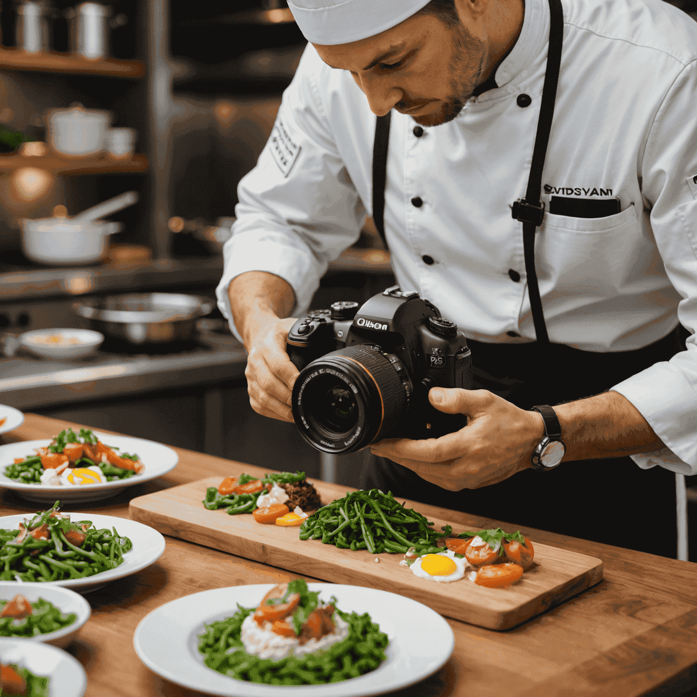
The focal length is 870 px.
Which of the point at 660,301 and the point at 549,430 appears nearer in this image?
the point at 549,430

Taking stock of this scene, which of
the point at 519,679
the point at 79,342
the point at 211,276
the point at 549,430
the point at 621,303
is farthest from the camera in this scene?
the point at 211,276

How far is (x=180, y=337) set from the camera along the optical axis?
2855 millimetres

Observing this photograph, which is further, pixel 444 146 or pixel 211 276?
pixel 211 276

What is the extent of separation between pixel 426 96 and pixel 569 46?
280 mm

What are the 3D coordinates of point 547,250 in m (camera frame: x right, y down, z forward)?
(0.33, -0.16, 1.44)

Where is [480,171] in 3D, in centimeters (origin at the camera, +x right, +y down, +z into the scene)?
(22, -30, 148)

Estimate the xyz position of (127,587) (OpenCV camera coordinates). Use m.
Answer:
(-0.26, 0.29, 1.03)

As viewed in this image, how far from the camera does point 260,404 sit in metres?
1.35

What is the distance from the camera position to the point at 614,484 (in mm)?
1516

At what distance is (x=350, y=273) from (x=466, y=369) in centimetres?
248

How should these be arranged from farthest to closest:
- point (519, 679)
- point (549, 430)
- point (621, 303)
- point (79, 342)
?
1. point (79, 342)
2. point (621, 303)
3. point (549, 430)
4. point (519, 679)

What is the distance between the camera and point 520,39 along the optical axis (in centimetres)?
135

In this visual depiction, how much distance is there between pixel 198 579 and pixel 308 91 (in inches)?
38.6

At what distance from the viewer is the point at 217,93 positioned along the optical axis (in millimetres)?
3941

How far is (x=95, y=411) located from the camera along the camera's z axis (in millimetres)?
2629

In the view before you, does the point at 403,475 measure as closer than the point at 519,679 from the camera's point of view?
No

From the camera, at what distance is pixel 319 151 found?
1.68m

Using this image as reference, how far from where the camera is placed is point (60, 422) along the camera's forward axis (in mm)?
1750

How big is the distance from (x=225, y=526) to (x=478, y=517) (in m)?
0.39

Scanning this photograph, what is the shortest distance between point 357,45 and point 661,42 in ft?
1.56

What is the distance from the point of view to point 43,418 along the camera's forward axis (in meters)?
1.77

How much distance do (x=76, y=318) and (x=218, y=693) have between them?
8.87 feet
